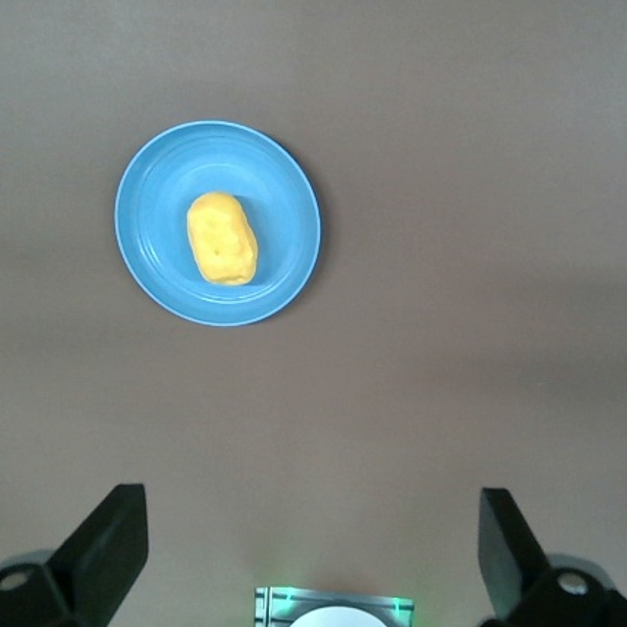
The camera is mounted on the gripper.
Question: Stitching this image onto the right end of a panorama, would the blue plate at (195, 160) sit nearer the stitch line than the far edge?
Answer: yes

Question: Should a centred tool travel towards or away from the right side of the frame to grab the blue plate at (195, 160)?
Answer: away from

